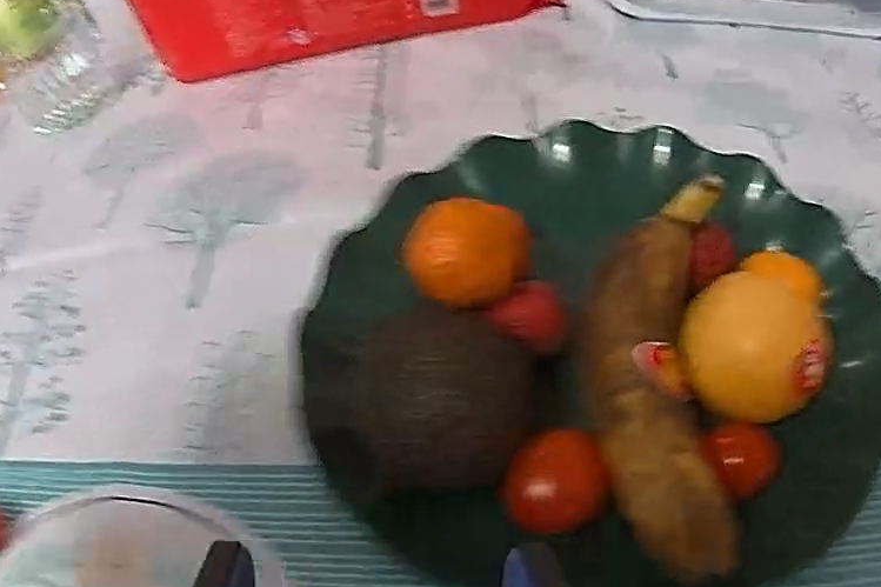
The yellow lemon located at (758, 345) would fall on which page of a book spread, right or left, if the image is printed as-is?
right
Someone meant to say 'the left one' of the small red tomato located at (554, 488) and the yellow lemon located at (758, 345), as the camera sees them, but said 'the right one' by mistake. Which did they intend, the yellow lemon located at (758, 345) or the small red tomato located at (554, 488)?
the small red tomato
After flipping this image so left swaps with right, is the dark green plate located at (581, 180) on the right or left?
left
